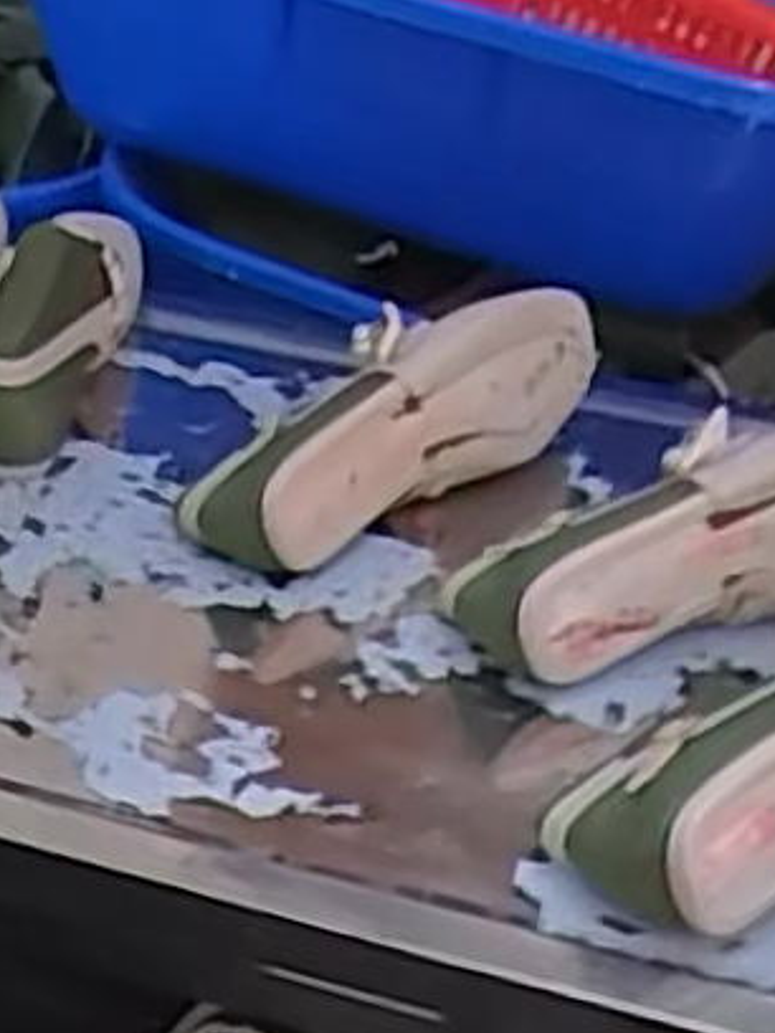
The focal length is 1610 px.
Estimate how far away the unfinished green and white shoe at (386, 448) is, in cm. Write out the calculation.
Edge pixels: (176, 525), (589, 314)
Real span across the line of sight ≈ 22.2 cm
Span in pixels = √((589 - 176)² + (525 - 314)²) = 464 px
Distance from the camera = focal length × real span / span in pixels = 1610 × 22.2 / 464 = 77.0 cm
